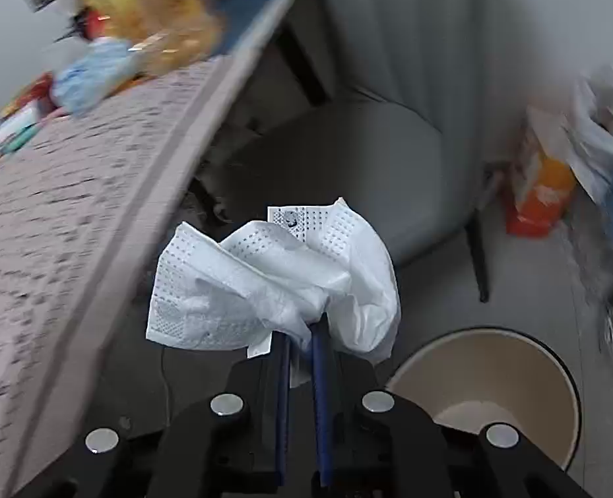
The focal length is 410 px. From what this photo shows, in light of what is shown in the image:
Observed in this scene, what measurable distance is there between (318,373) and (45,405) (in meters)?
0.198

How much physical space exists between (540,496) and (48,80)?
84.8 centimetres

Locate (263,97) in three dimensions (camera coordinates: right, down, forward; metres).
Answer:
(-0.114, -0.404, 1.032)

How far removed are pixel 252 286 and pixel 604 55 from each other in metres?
1.026

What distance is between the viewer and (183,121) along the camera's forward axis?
0.347 metres

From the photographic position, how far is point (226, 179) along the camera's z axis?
0.794 meters

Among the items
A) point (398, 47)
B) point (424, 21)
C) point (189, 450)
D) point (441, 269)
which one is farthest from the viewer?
point (441, 269)

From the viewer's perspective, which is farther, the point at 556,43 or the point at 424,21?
the point at 556,43

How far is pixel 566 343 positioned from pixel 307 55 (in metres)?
0.861

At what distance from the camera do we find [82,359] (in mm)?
206

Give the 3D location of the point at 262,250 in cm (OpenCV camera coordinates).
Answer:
(-1.4, 0.1, 12.7)

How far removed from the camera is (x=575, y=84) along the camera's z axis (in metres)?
0.708

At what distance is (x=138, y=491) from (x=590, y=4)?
1026 millimetres

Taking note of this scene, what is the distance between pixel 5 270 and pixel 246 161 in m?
0.557

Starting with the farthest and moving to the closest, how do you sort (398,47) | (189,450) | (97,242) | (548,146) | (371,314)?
(548,146), (398,47), (97,242), (371,314), (189,450)

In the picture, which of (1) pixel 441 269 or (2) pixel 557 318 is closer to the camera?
(2) pixel 557 318

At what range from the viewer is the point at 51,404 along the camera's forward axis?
0.631ft

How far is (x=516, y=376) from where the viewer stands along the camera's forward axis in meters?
0.484

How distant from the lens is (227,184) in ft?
2.562

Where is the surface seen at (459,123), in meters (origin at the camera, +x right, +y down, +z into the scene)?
(0.191, -0.152, 0.460)

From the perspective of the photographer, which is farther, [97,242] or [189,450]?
[97,242]

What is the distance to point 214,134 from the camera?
0.319m

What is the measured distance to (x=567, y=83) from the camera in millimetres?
775
